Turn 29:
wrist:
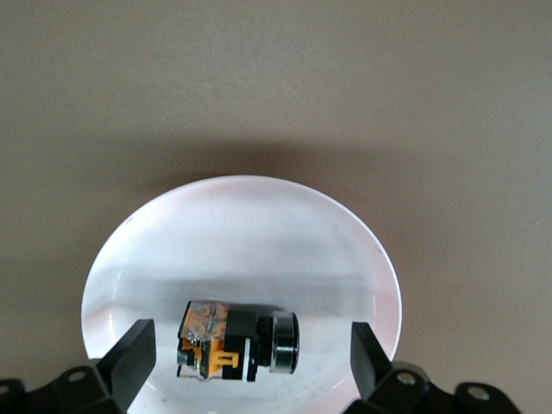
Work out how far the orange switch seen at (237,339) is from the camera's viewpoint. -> approx. 179 mm
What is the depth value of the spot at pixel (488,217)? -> approx. 210 mm
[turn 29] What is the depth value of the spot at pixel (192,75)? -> approx. 176 mm
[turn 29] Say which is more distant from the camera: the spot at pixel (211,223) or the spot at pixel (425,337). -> the spot at pixel (425,337)
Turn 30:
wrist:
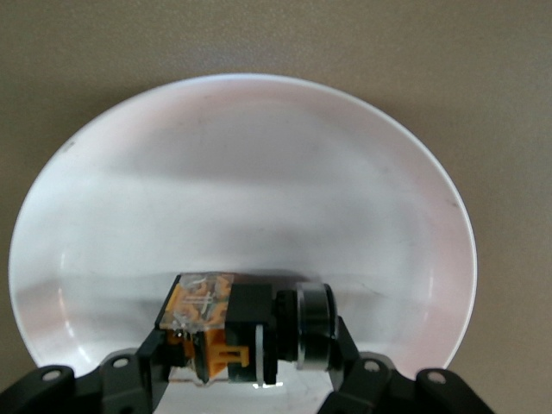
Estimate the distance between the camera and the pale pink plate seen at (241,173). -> approx. 132 mm
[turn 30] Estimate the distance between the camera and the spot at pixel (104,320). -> approx. 148 mm
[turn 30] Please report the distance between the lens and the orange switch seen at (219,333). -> approx. 119 mm
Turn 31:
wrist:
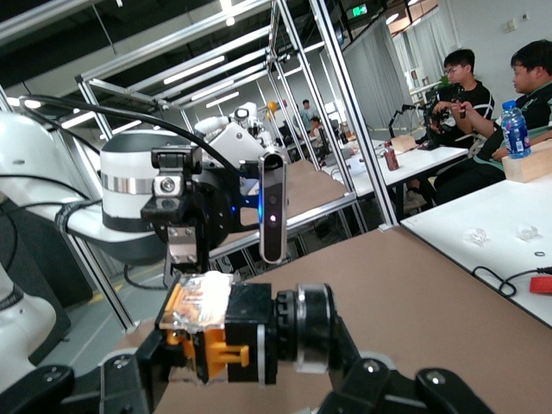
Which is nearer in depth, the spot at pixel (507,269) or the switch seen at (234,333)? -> the switch seen at (234,333)
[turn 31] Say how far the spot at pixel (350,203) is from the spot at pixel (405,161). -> approx. 597 mm
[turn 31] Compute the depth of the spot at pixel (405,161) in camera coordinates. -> approx. 2296 mm
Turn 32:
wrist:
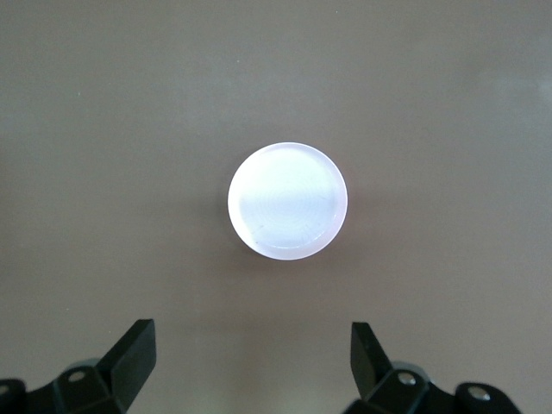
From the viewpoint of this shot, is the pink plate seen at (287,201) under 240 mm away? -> no
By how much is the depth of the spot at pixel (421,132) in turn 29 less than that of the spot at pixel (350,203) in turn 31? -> 1824 mm
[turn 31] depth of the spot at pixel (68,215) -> approx. 351 mm
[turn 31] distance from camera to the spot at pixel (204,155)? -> approx. 312 mm
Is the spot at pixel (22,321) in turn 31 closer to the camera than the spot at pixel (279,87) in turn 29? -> no
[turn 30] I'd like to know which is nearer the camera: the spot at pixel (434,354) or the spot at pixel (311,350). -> the spot at pixel (311,350)
